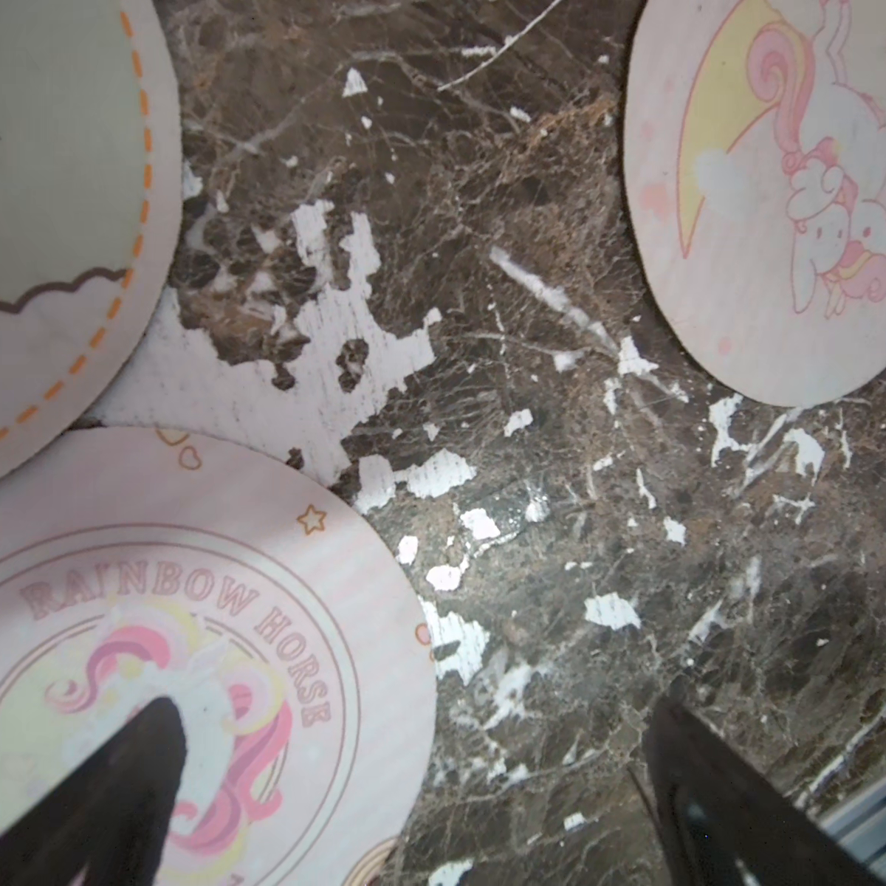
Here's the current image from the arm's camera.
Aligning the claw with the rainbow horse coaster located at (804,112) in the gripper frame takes 14 cm right and 11 cm up.
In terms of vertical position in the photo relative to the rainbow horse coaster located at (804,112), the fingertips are further down.
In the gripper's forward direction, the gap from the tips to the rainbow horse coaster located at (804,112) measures 15 cm.
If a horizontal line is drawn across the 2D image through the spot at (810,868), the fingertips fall above it.
